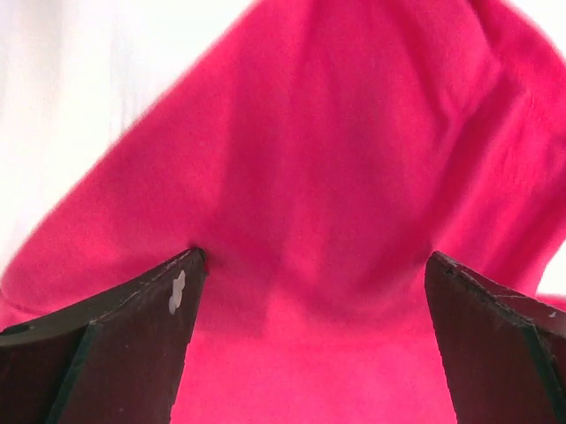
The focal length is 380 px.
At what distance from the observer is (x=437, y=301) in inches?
5.10

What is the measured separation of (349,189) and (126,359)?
94 mm

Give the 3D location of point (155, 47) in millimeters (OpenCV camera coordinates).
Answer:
(-44, -57, 136)

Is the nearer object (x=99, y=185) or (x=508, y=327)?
(x=508, y=327)

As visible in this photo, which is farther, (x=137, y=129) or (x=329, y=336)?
(x=329, y=336)

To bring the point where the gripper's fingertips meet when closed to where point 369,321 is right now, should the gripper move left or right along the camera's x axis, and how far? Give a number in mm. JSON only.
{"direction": "right", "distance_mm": 26}

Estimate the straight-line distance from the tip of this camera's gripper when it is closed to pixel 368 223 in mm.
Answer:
28

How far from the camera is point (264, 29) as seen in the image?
13.3 cm

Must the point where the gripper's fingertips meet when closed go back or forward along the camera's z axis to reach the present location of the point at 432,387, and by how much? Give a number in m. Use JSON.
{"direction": "forward", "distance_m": 0.022}

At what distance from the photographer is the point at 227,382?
0.564 ft

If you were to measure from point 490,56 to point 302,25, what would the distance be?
0.069 m

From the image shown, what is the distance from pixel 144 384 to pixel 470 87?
14.3 centimetres

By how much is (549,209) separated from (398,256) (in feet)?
0.211

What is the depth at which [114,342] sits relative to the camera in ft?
0.291

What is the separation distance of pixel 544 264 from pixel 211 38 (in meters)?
0.159

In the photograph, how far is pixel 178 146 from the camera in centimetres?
14.2

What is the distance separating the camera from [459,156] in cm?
14.3

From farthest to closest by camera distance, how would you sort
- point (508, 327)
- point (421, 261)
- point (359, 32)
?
point (421, 261)
point (359, 32)
point (508, 327)

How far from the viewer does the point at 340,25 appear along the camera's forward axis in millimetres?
133

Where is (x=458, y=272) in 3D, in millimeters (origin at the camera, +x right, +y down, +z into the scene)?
(54, 19, 114)

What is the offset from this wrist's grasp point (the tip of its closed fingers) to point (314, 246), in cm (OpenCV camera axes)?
(0.2, -0.5, 0.3)

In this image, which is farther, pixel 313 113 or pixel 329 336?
pixel 329 336

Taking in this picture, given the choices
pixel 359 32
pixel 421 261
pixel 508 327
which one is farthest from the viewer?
pixel 421 261

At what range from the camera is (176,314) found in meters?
0.126

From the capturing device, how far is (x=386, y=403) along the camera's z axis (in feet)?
0.568

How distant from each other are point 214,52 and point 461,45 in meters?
0.087

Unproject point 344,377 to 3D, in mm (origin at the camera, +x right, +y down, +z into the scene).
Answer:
(28, 76, 172)
